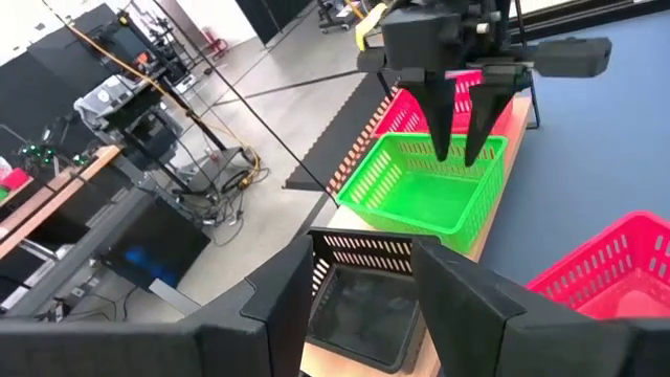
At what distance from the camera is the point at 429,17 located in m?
0.198

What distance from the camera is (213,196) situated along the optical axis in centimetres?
312.3

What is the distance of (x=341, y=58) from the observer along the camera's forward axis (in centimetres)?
412.0

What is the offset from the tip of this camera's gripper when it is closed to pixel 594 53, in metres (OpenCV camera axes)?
(0.139, -0.099, 0.085)

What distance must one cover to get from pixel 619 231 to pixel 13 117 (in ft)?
12.907

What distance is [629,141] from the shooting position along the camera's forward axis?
14.43 inches

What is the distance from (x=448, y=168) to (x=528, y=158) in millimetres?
111

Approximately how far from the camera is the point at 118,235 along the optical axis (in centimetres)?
220.6

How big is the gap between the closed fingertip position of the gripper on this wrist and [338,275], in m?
0.283

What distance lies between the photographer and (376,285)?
13.78 inches

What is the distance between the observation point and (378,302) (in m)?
0.338

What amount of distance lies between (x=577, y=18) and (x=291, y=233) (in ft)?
6.099

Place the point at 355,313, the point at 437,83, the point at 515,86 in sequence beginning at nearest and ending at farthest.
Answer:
the point at 515,86
the point at 437,83
the point at 355,313

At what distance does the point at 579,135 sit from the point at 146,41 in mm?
2992

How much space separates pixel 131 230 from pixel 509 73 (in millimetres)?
2520

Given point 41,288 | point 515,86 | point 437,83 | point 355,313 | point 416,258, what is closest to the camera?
point 416,258

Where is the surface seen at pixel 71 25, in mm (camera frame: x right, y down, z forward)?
(-1828, -1142, 2303)

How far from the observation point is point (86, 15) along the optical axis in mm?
2376

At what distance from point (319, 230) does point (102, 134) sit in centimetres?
332.8

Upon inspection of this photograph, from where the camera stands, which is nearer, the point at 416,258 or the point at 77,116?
the point at 416,258

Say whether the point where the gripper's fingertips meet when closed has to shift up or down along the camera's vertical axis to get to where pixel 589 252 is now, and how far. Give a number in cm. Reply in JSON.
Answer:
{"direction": "down", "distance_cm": 2.8}

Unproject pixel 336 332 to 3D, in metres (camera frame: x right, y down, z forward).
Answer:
(-0.001, 0.141, 0.338)

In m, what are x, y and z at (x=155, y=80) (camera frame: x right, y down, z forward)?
(-1.448, -0.887, 2.673)

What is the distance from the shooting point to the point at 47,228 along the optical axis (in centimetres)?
256.9

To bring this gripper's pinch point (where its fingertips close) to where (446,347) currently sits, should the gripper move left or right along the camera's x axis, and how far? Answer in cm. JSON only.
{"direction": "right", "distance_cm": 1.8}

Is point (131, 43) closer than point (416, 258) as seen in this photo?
No

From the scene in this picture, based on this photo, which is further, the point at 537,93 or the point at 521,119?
the point at 537,93
